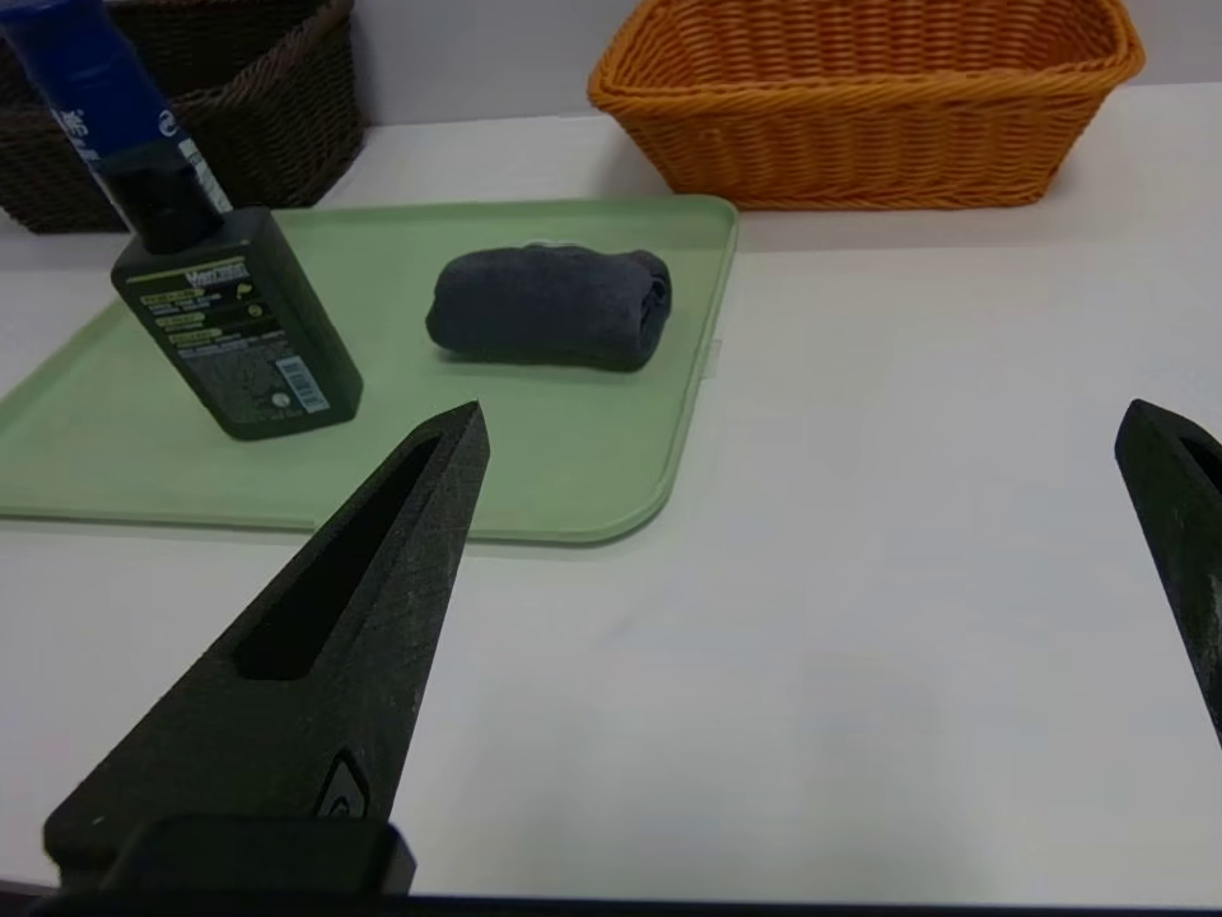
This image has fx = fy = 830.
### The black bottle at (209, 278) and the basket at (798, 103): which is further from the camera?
The basket.

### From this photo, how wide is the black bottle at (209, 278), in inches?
Approximately 2.7in.

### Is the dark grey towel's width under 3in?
Yes.

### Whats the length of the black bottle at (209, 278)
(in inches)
Approximately 5.3in.

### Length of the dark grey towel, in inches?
Approximately 4.5in.

